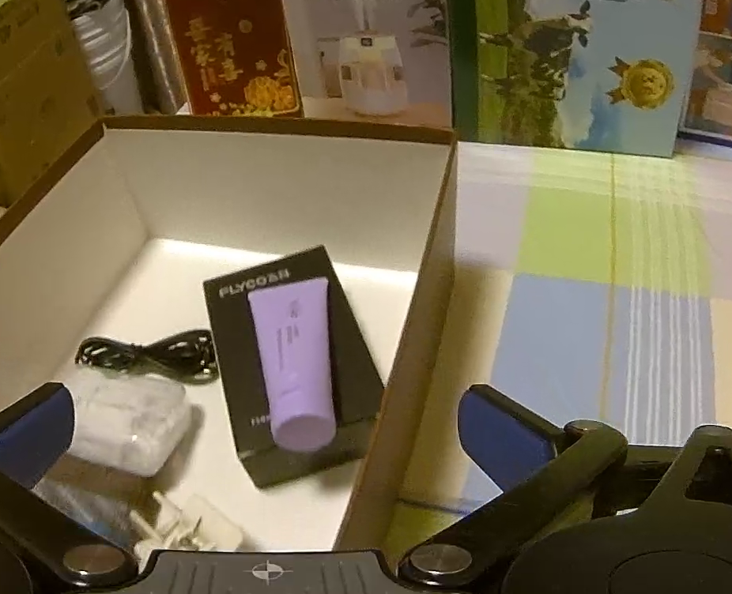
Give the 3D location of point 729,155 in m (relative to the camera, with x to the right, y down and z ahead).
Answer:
(0.337, -0.117, 0.455)

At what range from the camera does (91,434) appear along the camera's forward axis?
0.965 feet

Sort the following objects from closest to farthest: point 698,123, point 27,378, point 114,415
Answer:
1. point 114,415
2. point 27,378
3. point 698,123

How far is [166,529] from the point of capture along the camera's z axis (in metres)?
0.247

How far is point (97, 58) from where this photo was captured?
1.221m

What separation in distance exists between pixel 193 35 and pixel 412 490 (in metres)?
0.403

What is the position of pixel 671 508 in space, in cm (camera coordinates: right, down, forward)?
(4.1, 2.8, 6.8)

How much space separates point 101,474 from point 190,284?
6.41 inches

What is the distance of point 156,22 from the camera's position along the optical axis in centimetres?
135.7

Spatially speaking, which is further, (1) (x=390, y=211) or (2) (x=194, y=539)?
(1) (x=390, y=211)

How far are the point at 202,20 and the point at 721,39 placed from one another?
44.7 centimetres

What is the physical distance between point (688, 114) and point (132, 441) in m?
0.506

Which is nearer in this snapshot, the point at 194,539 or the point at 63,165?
the point at 194,539

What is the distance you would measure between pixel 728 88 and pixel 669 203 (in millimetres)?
130

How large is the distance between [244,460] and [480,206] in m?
0.264

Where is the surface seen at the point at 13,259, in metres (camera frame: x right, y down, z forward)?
(-0.206, -0.019, 0.303)

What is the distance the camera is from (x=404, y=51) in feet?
1.445

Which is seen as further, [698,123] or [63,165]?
[698,123]

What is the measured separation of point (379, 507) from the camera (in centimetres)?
23.1

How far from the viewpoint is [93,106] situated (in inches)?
48.29

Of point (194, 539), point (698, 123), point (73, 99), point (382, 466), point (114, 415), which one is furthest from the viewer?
point (73, 99)

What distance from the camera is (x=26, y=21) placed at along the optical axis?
3.056ft

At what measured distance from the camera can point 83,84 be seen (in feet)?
3.831
